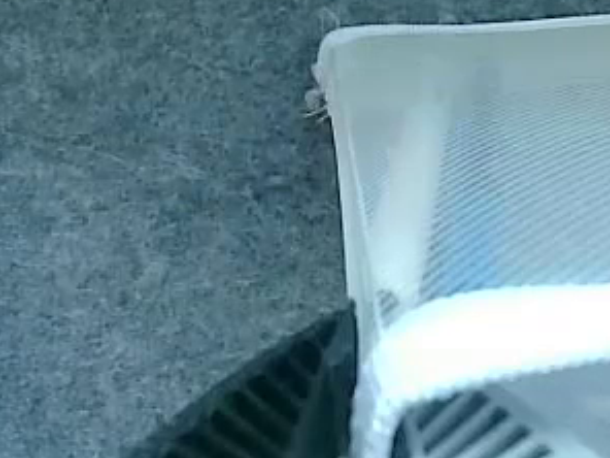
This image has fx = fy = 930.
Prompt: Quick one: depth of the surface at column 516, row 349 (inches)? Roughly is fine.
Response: about 4 in

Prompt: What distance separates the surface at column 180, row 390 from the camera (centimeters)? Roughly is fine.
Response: about 29 cm

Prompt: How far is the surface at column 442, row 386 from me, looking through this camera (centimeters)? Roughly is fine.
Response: about 10 cm

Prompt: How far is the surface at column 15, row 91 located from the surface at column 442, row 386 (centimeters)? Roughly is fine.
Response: about 23 cm

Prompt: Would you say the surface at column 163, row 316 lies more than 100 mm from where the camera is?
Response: yes

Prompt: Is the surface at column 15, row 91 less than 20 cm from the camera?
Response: no

